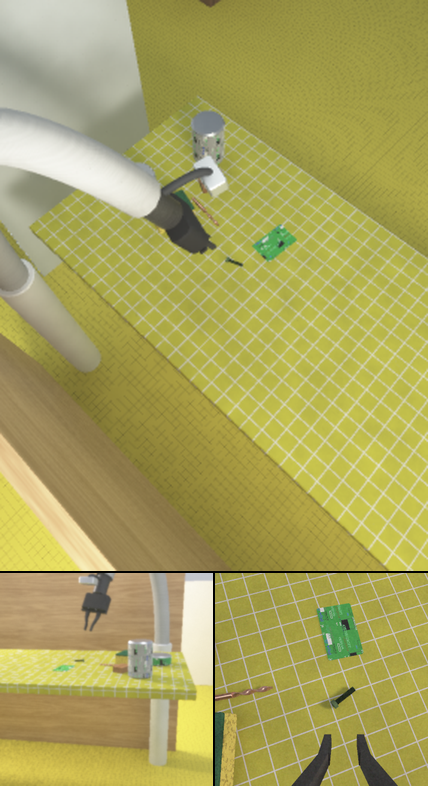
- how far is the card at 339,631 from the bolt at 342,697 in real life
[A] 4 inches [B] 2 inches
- A
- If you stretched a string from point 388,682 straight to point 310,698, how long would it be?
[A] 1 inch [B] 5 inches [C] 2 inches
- B
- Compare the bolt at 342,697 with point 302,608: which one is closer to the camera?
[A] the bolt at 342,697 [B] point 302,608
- A
